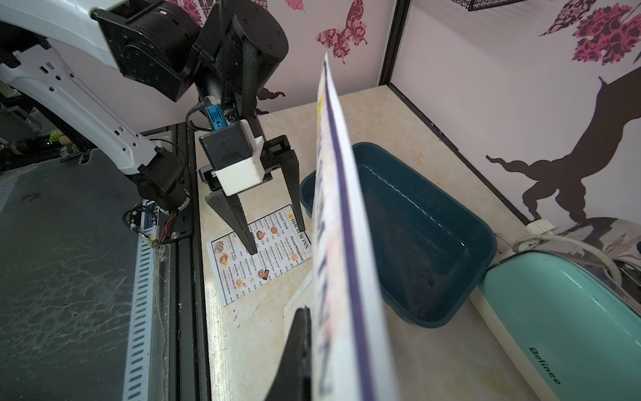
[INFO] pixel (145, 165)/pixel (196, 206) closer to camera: Pixel (145, 165).
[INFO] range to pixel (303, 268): 19 inches.
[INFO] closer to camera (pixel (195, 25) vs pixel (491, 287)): Pixel (195, 25).
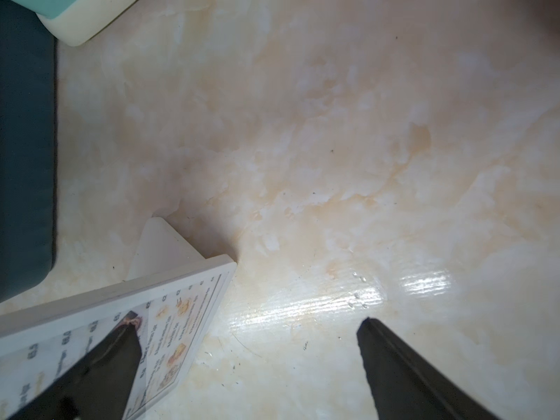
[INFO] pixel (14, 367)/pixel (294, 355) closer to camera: Pixel (14, 367).
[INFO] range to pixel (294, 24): 8 inches.
